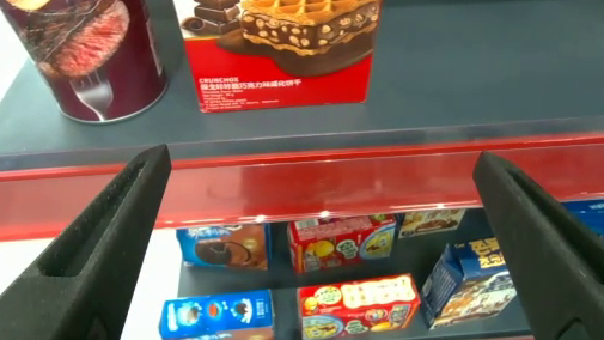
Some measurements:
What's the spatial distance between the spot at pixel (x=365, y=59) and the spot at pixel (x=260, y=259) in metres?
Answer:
0.41
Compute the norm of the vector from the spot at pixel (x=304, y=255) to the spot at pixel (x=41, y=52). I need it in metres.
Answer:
0.42
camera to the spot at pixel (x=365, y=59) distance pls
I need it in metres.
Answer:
0.21
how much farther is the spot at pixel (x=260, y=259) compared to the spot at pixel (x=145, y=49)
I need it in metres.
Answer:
0.35
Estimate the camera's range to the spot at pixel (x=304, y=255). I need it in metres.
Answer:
0.54
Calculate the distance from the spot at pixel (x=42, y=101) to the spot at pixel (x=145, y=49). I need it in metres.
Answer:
0.08
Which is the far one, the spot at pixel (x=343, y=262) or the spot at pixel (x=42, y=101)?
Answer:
spot at pixel (x=343, y=262)
